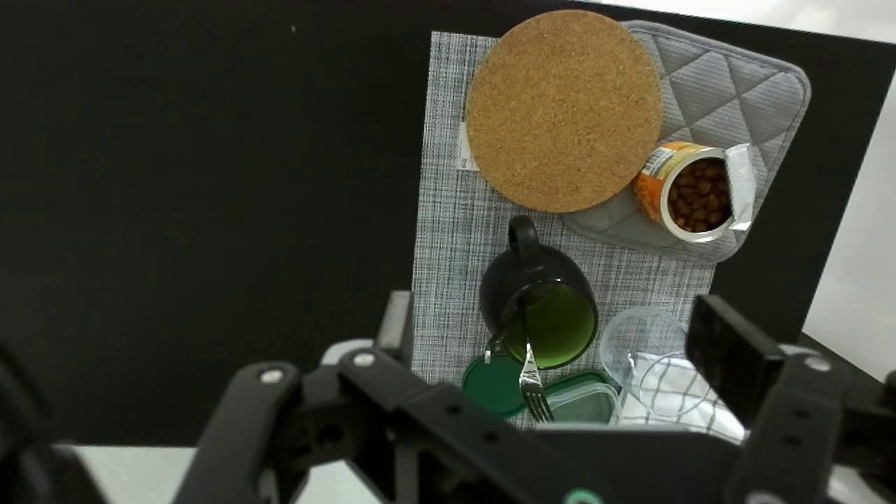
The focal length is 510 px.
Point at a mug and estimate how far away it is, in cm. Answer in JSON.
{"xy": [533, 278], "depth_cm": 43.0}
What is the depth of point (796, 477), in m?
0.074
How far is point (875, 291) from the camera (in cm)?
68.7
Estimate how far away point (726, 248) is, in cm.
54.0
